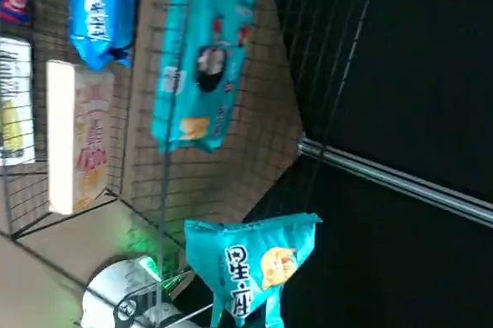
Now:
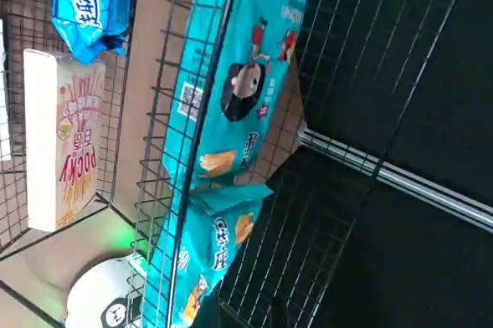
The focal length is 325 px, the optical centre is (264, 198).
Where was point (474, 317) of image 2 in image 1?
[474, 309]
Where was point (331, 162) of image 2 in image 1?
[332, 169]
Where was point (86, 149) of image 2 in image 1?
[98, 145]
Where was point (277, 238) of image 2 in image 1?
hidden
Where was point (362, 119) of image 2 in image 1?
[355, 125]
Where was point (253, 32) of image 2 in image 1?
[213, 23]
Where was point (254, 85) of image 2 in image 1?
[218, 65]
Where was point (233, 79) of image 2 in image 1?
[200, 58]
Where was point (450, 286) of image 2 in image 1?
[450, 280]
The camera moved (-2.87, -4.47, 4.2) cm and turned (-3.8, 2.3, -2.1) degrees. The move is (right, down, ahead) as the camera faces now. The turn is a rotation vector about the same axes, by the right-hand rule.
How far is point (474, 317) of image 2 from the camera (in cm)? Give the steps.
Same point in image 1: (474, 309)
Lens distortion: small
Without the rotation = (474, 309) rotated by (3.8, -2.3, 2.1) degrees = (448, 290)
Parallax in y = 290 − 317 = -27 px
Pixels from centre = 290 − 198 = 92 px
Depth = (focal length × move down − pixels from centre × move ahead) ÷ parallax = (325 × (-4.47) − 92 × 4.2) ÷ (-27) = (-1452.75 − 386.4) ÷ (-27) = -1839.15 ÷ (-27) = 68.1 cm
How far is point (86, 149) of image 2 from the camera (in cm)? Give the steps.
Same point in image 1: (98, 145)
Lens distortion: small
Without the rotation = (98, 145) rotated by (3.8, -2.3, 2.1) degrees = (81, 115)
Parallax in y = 115 − 149 = -34 px
Pixels from centre = 115 − 198 = -83 px
Depth = (focal length × move down − pixels from centre × move ahead) ÷ parallax = (325 × (-4.47) − (-83) × 4.2) ÷ (-34) = (-1452.75 − (-348.6)) ÷ (-34) = -1104.15 ÷ (-34) = 32.5 cm
